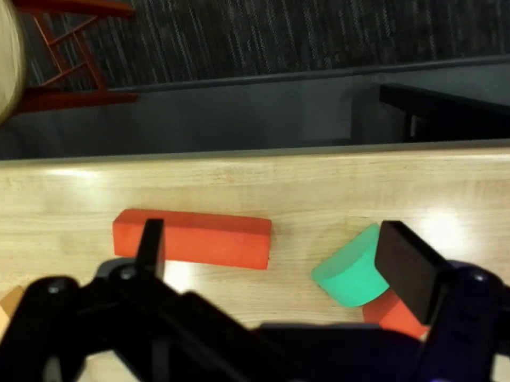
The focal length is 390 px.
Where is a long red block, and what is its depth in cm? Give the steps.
Position in the image: (208, 239)
Edge pixels: (112, 230), (269, 244)
Span in the image = sqrt((269 - 112)^2 + (244 - 230)^2) = 158 px
True span ≈ 15.0 cm
Depth = focal length * true span / span in the image = 390 * 15.0 / 158 = 37.0 cm
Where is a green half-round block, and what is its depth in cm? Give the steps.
Position in the image: (345, 275)
Edge pixels: (342, 248), (379, 295)
Span in the image = sqrt((379 - 342)^2 + (295 - 248)^2) = 60 px
True span ≈ 5.2 cm
Depth = focal length * true span / span in the image = 390 * 5.2 / 60 = 33.8 cm
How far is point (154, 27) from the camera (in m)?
1.37
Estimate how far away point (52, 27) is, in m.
1.45
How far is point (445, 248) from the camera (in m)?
0.36
